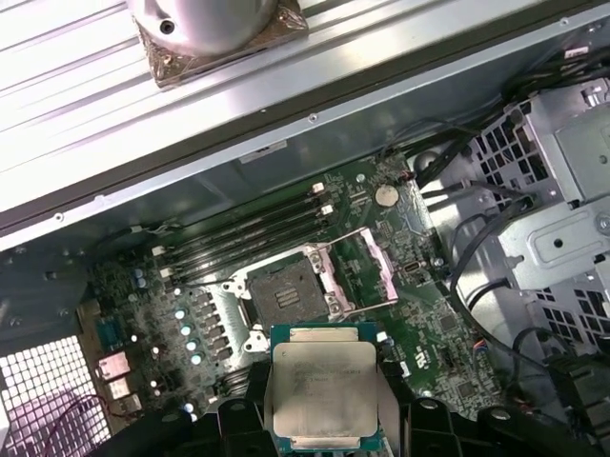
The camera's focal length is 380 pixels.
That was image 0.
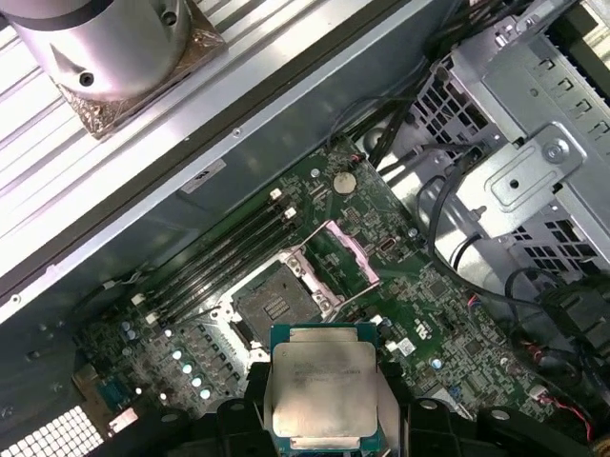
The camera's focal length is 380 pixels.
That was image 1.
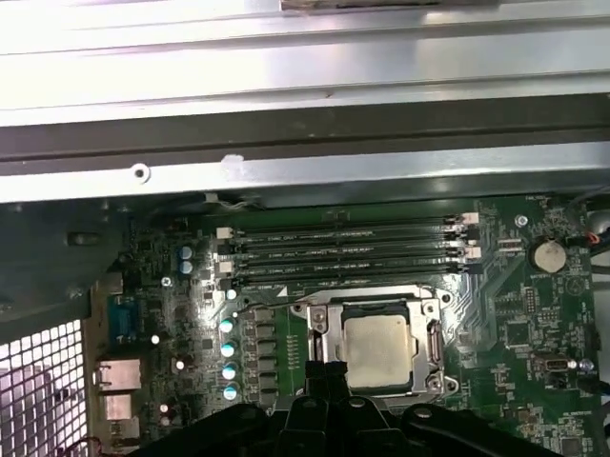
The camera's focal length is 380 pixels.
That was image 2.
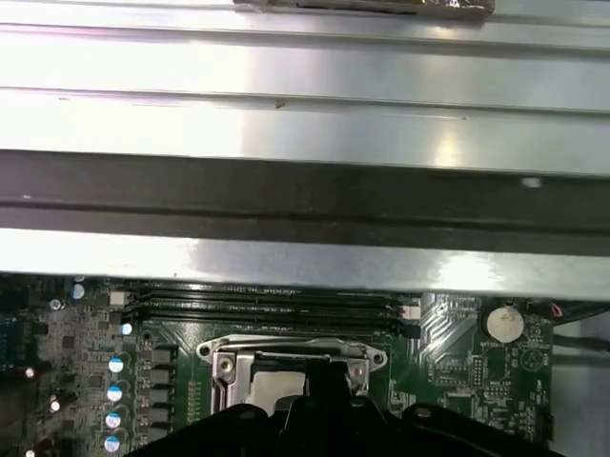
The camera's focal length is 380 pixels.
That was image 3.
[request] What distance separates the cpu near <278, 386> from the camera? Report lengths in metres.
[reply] 0.196
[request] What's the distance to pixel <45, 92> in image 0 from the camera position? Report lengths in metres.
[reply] 0.371
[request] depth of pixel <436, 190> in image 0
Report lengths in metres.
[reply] 0.350
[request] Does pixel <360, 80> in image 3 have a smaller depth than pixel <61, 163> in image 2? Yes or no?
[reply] no
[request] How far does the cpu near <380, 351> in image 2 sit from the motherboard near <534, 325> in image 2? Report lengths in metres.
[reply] 0.102
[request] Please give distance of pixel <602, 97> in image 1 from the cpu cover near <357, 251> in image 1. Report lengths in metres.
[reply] 0.207
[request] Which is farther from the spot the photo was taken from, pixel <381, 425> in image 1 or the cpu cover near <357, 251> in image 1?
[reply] cpu cover near <357, 251> in image 1
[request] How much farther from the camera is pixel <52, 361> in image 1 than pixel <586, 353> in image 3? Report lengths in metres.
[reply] 0.041
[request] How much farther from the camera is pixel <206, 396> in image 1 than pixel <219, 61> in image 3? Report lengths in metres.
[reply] 0.085
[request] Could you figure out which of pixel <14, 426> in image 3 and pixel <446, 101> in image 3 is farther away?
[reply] pixel <446, 101> in image 3
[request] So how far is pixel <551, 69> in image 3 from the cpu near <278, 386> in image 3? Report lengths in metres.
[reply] 0.249
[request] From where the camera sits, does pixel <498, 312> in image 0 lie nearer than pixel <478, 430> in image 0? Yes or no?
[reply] no
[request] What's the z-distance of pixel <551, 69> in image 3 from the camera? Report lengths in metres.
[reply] 0.233
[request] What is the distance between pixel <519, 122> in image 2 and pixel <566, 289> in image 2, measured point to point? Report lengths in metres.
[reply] 0.199
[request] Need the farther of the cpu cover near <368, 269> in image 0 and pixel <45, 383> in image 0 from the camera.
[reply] cpu cover near <368, 269> in image 0
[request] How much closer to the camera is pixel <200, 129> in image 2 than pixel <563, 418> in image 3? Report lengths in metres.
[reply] 0.126
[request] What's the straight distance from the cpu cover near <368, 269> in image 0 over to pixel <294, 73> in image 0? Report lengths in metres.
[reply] 0.205
